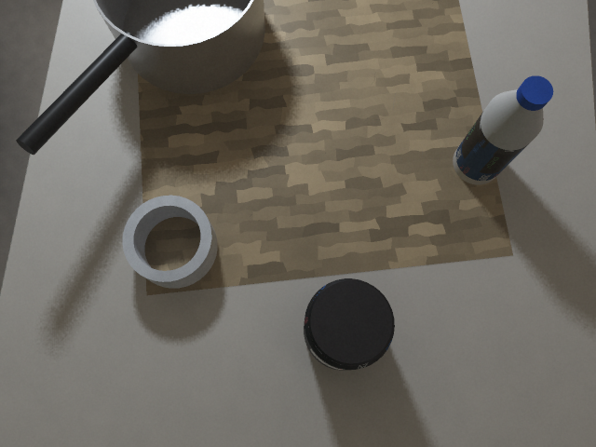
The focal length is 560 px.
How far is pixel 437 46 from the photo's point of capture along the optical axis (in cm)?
75.2

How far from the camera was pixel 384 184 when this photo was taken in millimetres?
701

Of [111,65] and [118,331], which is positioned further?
[118,331]

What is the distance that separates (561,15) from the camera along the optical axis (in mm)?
764

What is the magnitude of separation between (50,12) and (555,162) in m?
1.50

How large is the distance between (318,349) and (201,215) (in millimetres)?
209

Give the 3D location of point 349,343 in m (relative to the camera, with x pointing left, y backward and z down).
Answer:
(-0.049, -0.533, 0.113)

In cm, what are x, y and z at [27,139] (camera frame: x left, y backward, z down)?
(27.1, -56.2, -8.4)

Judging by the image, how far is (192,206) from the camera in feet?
2.11

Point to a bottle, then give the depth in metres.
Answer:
(502,131), 0.570 metres

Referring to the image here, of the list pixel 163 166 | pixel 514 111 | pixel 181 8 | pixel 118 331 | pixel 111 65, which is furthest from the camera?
pixel 181 8

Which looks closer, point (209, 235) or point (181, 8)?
point (209, 235)

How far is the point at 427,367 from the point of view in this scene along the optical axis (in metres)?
0.64

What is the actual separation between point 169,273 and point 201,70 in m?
0.25

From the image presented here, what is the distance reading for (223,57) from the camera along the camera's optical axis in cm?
67.3

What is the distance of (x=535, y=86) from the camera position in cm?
52.8

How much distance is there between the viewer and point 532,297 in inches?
26.17

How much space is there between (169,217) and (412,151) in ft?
1.03
